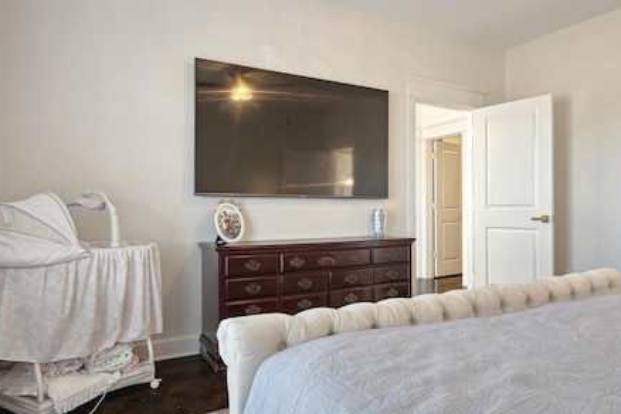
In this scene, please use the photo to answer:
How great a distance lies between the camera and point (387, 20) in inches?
152

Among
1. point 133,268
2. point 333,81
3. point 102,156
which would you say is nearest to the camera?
point 133,268

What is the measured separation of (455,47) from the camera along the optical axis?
425 centimetres

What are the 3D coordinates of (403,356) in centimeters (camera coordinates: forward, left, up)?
(103, -23, -36)

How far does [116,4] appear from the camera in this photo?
2.94 m

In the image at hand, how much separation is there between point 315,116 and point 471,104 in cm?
186

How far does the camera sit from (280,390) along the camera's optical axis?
989 mm

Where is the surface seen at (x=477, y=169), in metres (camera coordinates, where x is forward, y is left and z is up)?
(4.32, -1.71, 0.38)

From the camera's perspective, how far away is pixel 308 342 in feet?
3.79

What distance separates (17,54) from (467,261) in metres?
4.45

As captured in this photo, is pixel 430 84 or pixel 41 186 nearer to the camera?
pixel 41 186

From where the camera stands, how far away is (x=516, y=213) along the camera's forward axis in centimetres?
391

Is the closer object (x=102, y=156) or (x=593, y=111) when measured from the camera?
(x=102, y=156)

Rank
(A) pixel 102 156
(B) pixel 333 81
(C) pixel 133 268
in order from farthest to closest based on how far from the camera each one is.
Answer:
(B) pixel 333 81, (A) pixel 102 156, (C) pixel 133 268

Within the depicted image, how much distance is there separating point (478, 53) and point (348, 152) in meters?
1.98

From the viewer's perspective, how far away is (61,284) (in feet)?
7.03

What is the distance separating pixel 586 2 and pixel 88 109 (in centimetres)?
388

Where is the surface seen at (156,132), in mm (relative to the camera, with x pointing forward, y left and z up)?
(3025, 1026, 502)

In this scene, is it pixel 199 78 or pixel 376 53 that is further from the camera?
pixel 376 53

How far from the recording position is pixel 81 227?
284 cm

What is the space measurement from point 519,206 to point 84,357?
3571 millimetres

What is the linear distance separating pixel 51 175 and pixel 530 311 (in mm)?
2727

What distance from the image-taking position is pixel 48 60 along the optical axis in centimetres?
277
